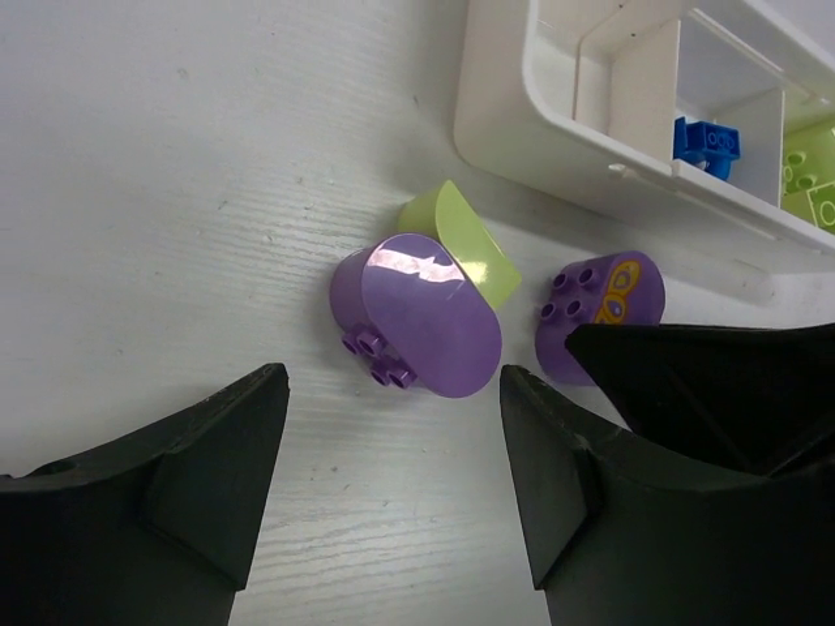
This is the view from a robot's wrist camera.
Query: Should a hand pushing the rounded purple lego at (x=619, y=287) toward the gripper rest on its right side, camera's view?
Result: yes
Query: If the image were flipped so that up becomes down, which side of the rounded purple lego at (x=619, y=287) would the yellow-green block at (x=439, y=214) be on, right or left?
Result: left
